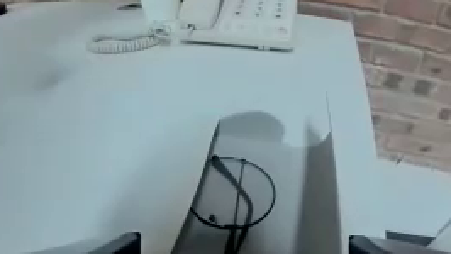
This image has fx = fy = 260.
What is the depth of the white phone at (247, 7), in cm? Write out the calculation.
Real size ≈ 16.2 cm
Edge pixels: (183, 2), (295, 12)
Size in the image = √((295 - 183)² + (12 - 2)²) = 112 px
Depth = focal length × real size / size in the image = 260 × 16.2 / 112 = 37.6 cm
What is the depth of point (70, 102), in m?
0.242
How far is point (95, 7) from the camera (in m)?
0.552
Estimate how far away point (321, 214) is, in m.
0.151
